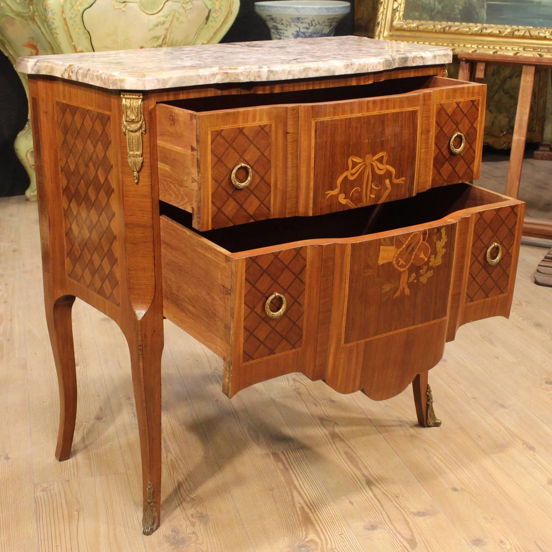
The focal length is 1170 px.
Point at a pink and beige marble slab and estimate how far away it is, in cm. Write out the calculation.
Pixel: (235, 63)
Endpoints: (17, 69), (451, 53)
Span in pixels = √((451 - 17)² + (69 - 53)²) = 434 px
Real span ≈ 76.3 cm
Distance = focal length · real span / span in pixels = 1170 · 76.3 / 434 = 205.7 cm
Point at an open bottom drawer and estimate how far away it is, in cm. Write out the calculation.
Pixel: (342, 286)
Endpoints: (166, 310), (517, 261)
Span in pixels = √((517 - 166)² + (310 - 261)²) = 354 px
Real span ≈ 61.3 cm
Distance = focal length · real span / span in pixels = 1170 · 61.3 / 354 = 202.6 cm
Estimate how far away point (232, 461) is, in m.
2.356
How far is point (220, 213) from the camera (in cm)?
191.6
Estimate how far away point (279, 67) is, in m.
1.999
